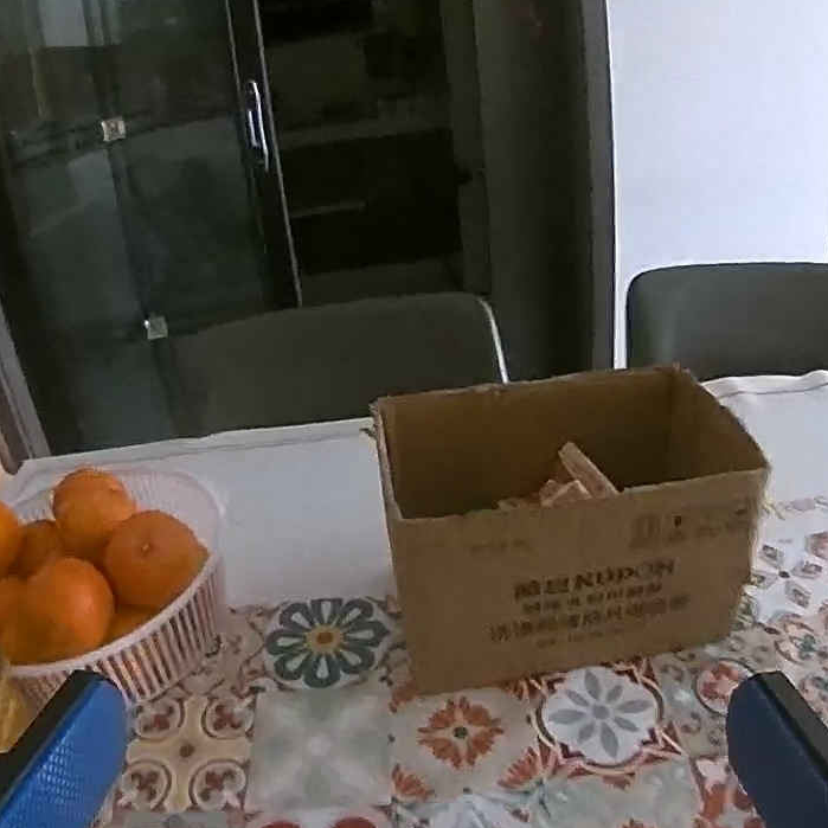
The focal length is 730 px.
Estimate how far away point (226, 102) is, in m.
1.417
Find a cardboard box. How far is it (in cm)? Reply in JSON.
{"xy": [648, 566], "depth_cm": 43.2}
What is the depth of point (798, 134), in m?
1.407
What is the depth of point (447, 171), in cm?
183.1
